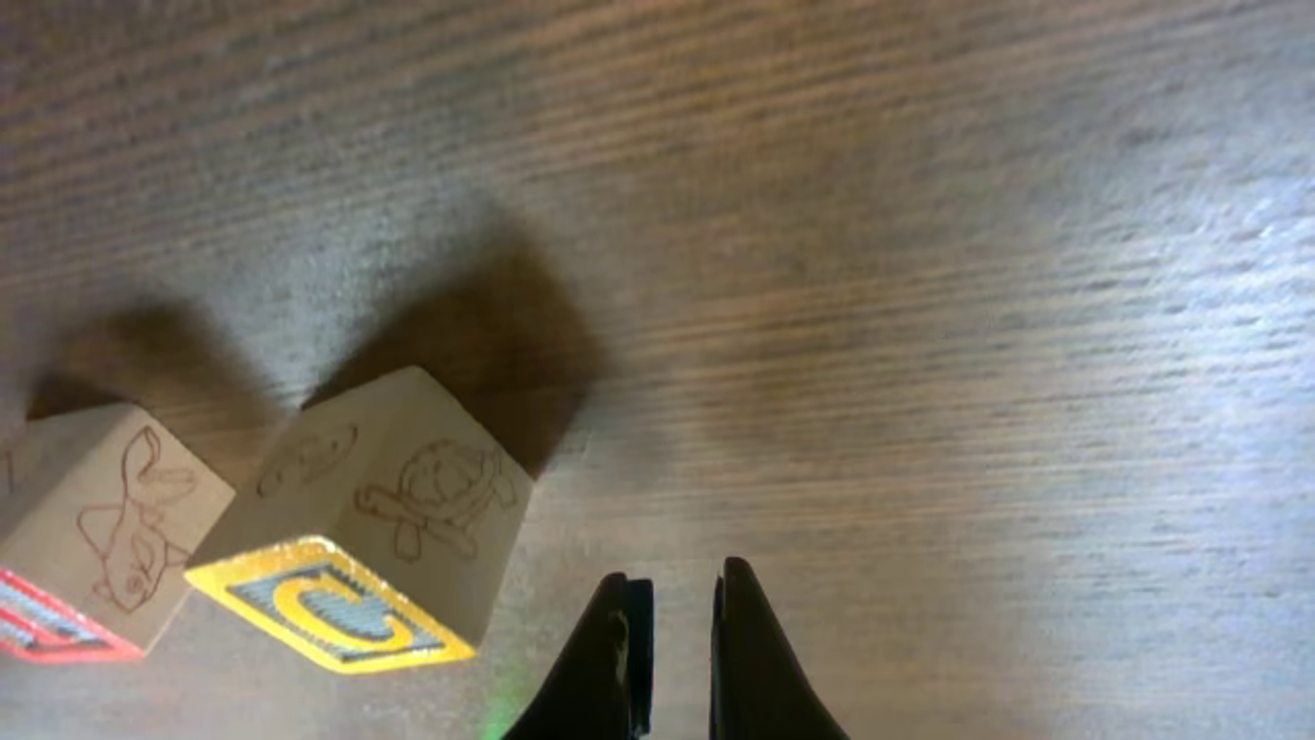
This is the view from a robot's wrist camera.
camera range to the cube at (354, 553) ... 3 inches
